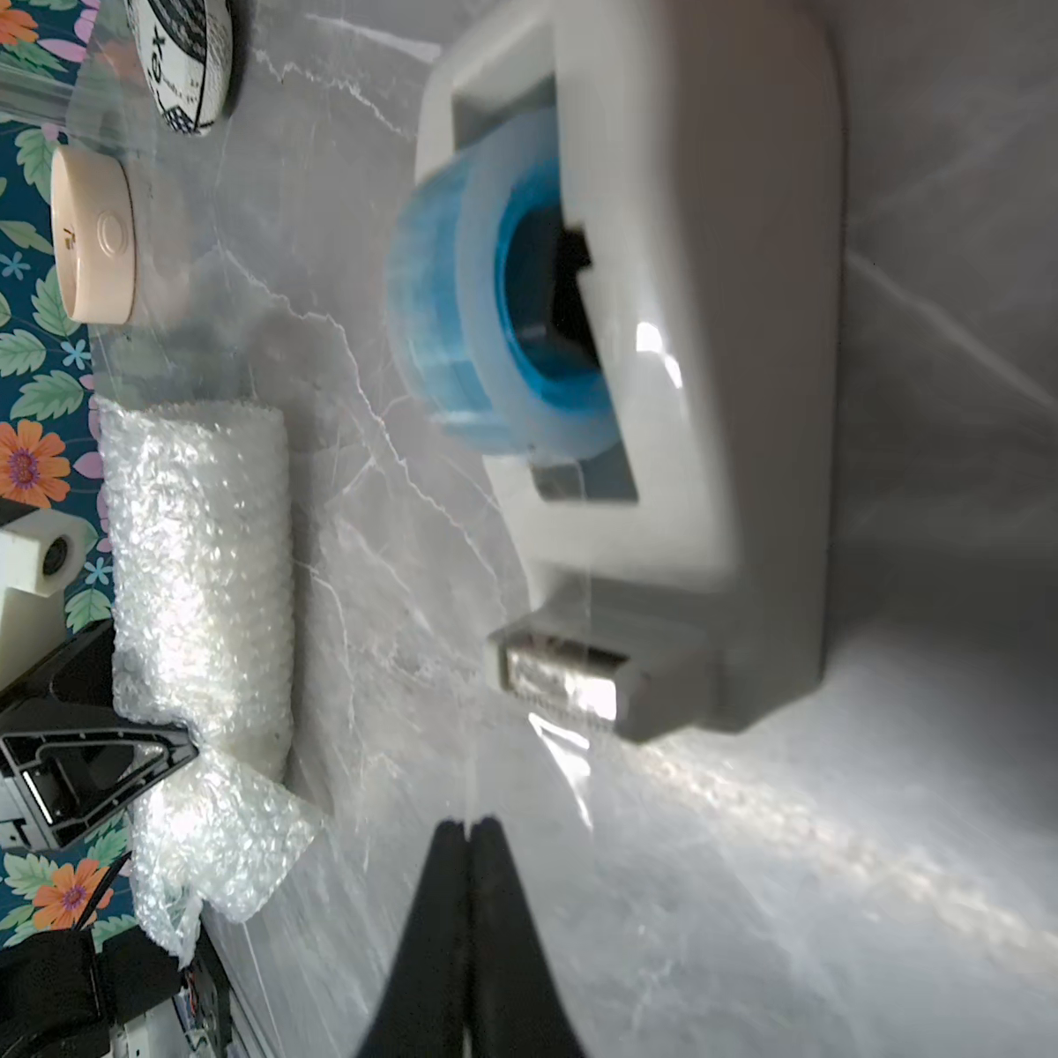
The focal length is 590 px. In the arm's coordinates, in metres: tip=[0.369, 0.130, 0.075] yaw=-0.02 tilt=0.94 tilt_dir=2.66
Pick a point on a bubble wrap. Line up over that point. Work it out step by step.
Bubble wrap: pixel (198, 460)
Spot straight below the gripper: (669, 737)
Offset right in the image: about -0.165 m
Offset up in the image: about 0.059 m
Image right, in the arm's axes = (cos(yaw), sin(yaw)) = (cos(-0.02), sin(-0.02)) = (1.000, -0.020)
Image up, in the arm's axes = (-sin(yaw), cos(yaw)) = (0.020, 1.000)
Move = offset right * image right + offset up * image up = -0.165 * (1.000, -0.020) + 0.059 * (0.020, 1.000) = (-0.164, 0.062) m
Goal = tip + move = (0.369, 0.130) + (-0.164, 0.062) = (0.205, 0.192) m
Distance to move = sqrt((-0.164)^2 + 0.062^2) = 0.175 m
Lined up before the move (within 0.02 m)? 0.175 >= 0.02, so no
